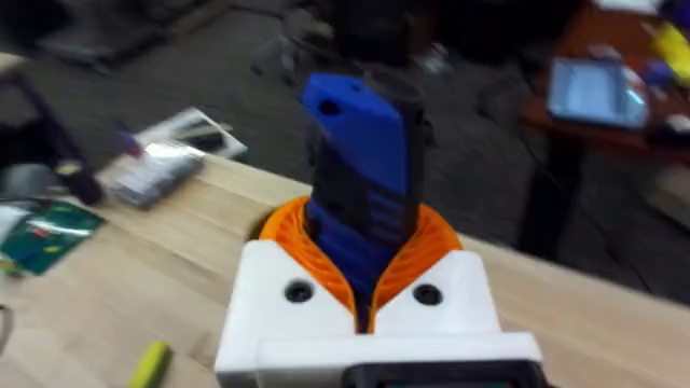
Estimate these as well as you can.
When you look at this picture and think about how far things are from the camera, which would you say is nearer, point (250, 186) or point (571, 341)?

point (571, 341)

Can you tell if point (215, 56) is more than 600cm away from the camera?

no

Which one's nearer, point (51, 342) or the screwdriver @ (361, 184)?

screwdriver @ (361, 184)

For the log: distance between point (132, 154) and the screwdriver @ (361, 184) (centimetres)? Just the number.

103.0

